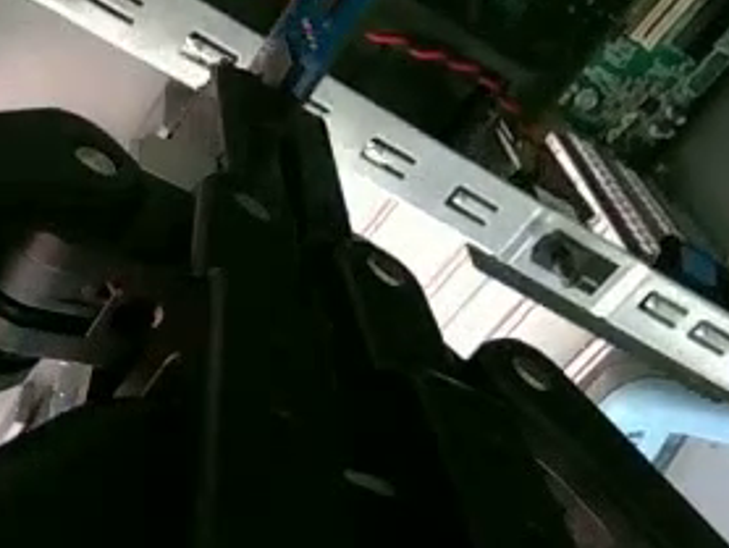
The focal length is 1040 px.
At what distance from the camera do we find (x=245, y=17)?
20.9cm

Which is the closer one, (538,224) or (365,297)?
(365,297)

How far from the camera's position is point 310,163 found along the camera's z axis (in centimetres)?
14.7

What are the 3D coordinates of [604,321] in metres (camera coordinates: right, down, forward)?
(0.056, 0.011, 0.260)

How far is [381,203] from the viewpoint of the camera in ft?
1.390

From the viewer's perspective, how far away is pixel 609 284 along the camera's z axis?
247 mm

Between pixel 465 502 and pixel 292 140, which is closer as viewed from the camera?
pixel 465 502

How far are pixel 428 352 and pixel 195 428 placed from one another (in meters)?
0.042

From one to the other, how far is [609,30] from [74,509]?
26.2 cm

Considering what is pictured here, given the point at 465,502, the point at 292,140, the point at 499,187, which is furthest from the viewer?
the point at 499,187

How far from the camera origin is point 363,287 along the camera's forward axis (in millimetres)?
125

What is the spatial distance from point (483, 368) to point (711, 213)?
27.2cm

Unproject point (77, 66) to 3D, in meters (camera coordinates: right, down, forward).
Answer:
(-0.106, -0.077, 0.374)

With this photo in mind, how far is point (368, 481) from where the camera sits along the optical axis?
10.2 cm

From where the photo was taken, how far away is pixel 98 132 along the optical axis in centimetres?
11.7

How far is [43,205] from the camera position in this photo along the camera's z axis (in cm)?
10.2

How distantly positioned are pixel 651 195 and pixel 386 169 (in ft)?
0.607

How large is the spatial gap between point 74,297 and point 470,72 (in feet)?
0.458

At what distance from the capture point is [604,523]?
0.379 feet

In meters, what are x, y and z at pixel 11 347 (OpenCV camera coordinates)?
(-0.038, 0.008, 0.109)

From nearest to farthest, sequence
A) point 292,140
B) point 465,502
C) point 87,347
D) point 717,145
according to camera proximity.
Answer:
point 465,502 < point 87,347 < point 292,140 < point 717,145

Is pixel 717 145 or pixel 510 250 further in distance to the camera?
pixel 717 145
